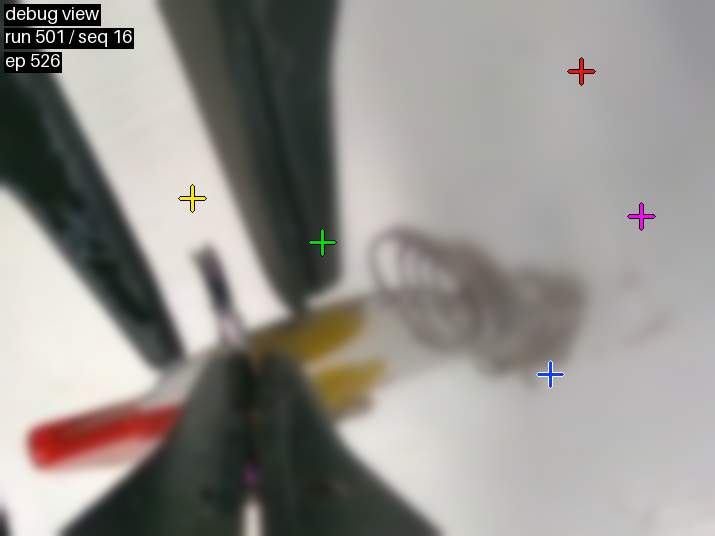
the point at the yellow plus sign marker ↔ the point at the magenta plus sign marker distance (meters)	0.146
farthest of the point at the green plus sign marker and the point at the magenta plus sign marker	point at the magenta plus sign marker
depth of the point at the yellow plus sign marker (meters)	0.380
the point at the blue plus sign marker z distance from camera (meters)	0.354
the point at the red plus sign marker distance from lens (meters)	0.350
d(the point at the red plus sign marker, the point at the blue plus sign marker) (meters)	0.094
